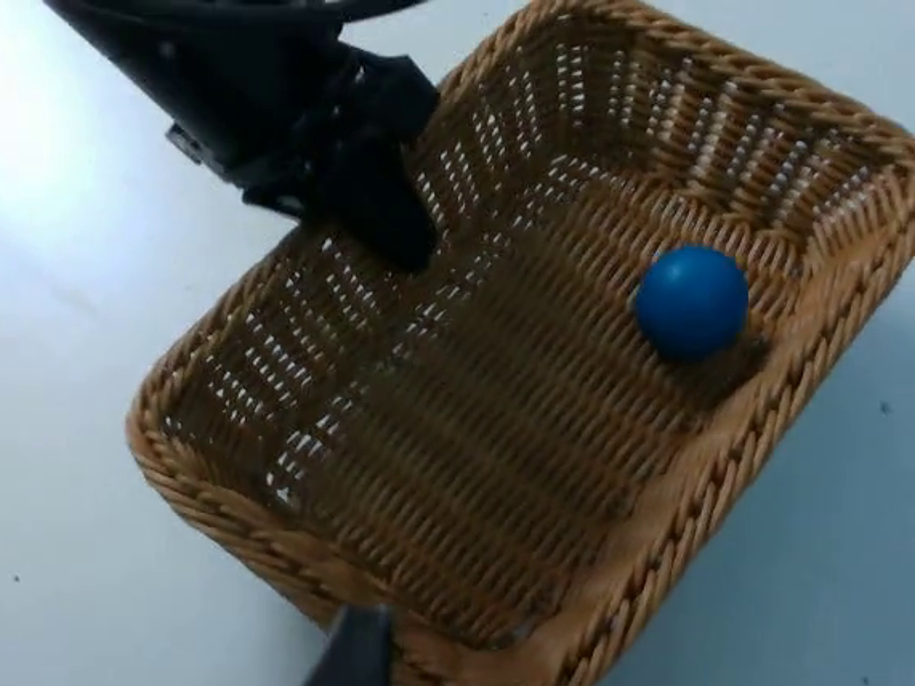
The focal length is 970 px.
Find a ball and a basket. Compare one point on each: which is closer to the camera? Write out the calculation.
Ball: pixel (693, 298), depth ≈ 41.1 cm
Basket: pixel (258, 529), depth ≈ 31.2 cm
Comparison: 31.2 < 41.1
Answer: basket
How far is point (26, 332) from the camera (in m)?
0.47
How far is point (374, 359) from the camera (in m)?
0.44
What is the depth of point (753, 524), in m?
0.41
